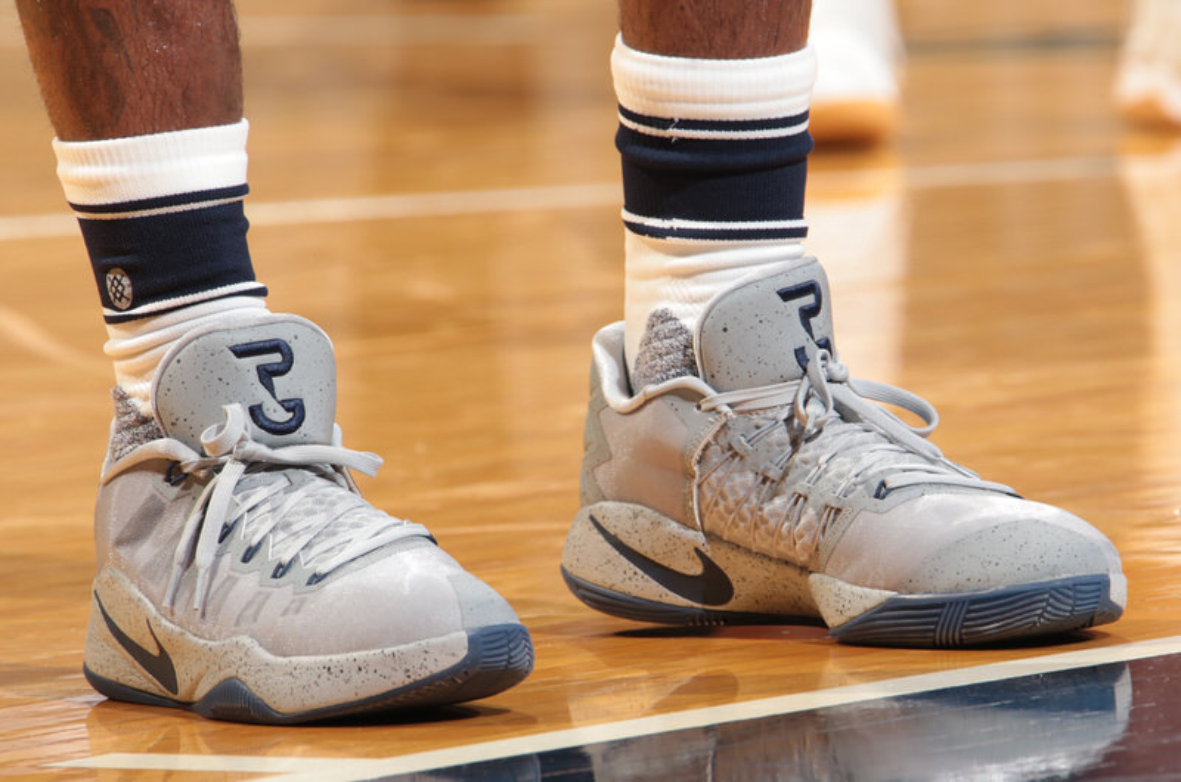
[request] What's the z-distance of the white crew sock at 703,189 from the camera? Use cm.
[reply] 151.5 cm
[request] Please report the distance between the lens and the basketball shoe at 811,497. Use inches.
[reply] 57.6 in
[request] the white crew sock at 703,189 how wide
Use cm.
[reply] 10.0 cm
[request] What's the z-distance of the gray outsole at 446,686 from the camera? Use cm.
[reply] 131.2 cm
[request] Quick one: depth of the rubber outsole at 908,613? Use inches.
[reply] 55.2 in
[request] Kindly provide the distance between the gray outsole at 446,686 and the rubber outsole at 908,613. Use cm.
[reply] 24.7 cm
